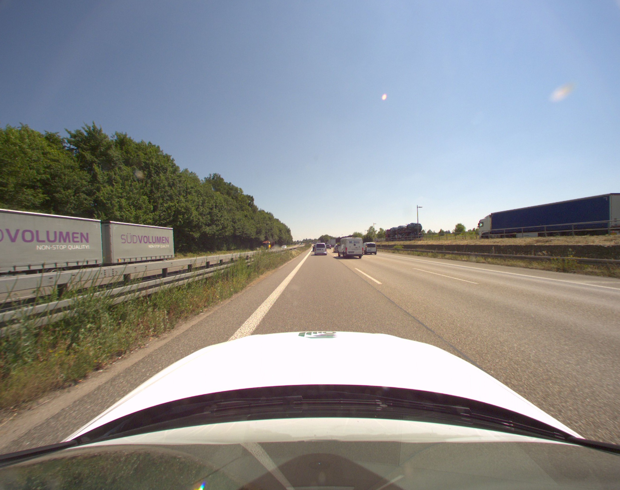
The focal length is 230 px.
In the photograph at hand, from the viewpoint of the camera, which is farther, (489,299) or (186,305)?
(489,299)

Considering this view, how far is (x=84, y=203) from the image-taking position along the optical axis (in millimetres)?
26778

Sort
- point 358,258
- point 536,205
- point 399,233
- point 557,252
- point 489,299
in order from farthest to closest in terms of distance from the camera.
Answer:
point 399,233 → point 536,205 → point 358,258 → point 557,252 → point 489,299

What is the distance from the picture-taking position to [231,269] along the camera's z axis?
10.0 metres

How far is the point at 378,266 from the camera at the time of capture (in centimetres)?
1631

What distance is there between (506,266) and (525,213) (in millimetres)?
19050

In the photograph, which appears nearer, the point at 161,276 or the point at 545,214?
the point at 161,276

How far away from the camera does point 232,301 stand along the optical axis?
6478 millimetres

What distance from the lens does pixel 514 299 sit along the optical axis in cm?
643

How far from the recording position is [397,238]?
58566mm

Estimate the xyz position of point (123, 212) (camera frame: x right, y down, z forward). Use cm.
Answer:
(-2545, -403, 3087)

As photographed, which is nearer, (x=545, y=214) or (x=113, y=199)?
(x=545, y=214)

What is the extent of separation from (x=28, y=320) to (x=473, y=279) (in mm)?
12783

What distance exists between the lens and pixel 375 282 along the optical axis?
9.46 meters

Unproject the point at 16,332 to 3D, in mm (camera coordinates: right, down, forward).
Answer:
(-3667, 1076, 2854)

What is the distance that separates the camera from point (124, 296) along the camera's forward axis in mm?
4181

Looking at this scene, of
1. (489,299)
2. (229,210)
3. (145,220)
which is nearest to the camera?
(489,299)

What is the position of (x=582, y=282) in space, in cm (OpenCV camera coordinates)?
(1048, 150, 907)

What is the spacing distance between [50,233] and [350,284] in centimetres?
1790

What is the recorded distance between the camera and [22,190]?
71.0 ft

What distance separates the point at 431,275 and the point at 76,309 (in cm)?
1229

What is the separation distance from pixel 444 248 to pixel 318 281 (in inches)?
1021

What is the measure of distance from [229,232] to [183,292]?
6233cm
